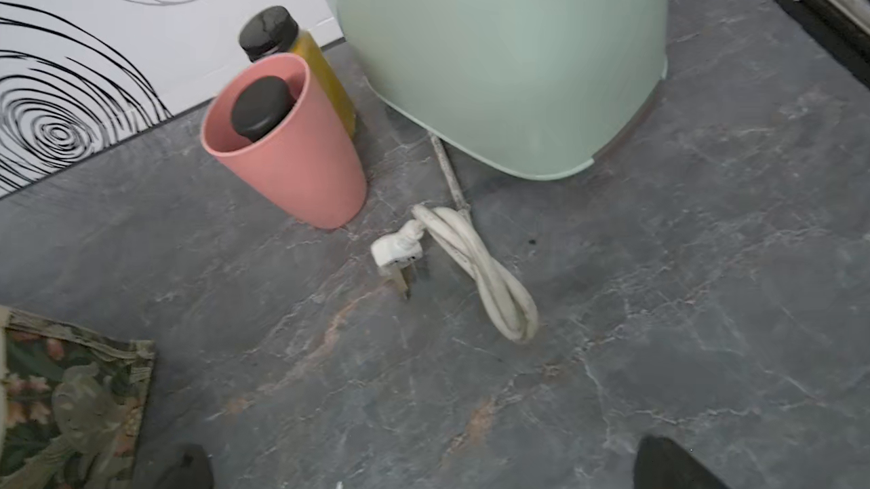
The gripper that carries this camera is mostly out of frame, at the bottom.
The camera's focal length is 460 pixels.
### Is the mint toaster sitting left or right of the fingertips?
Right.

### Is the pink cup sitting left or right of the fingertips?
Left.

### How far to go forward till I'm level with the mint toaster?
Roughly 0.16 metres.

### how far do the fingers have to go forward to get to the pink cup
Roughly 0.19 metres.

